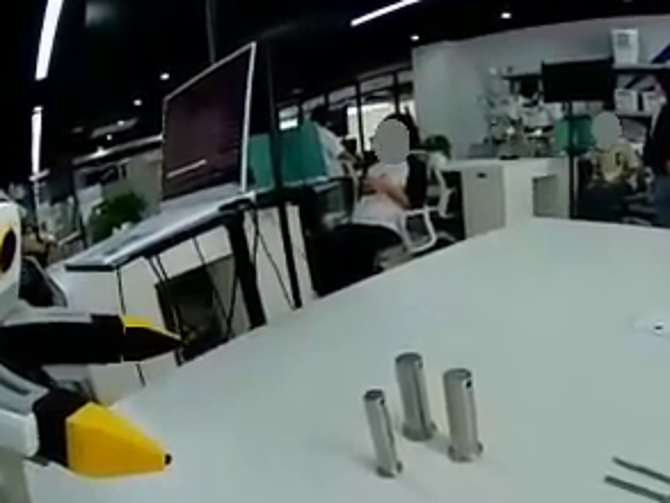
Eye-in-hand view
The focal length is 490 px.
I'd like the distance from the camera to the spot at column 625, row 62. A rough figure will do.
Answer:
I'd estimate 465 centimeters.
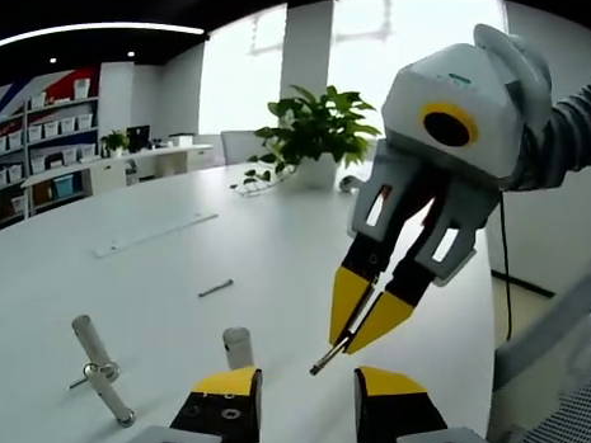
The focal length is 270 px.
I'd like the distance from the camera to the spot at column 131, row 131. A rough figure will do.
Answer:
I'd estimate 308 centimeters.
